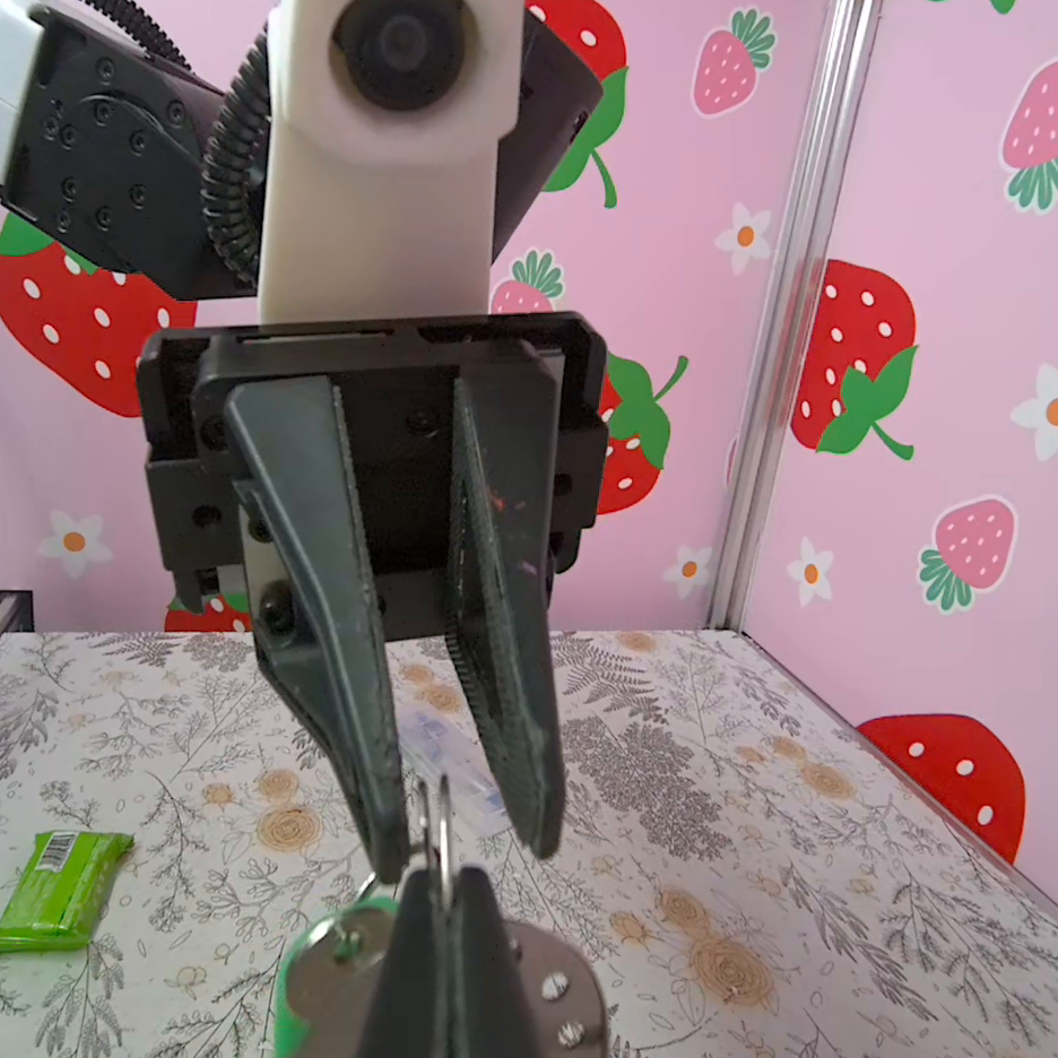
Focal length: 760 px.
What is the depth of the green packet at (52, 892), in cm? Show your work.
True size ≈ 4.9 cm
Endpoints: (22, 874), (97, 921)
Apparent size = √((97 − 22)² + (921 − 874)²) = 89 px
Depth = focal length × true size ÷ apparent size = 760 × 4.9 ÷ 89 = 41.8 cm
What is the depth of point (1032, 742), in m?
0.54
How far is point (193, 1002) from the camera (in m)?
0.36
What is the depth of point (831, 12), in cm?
72.3
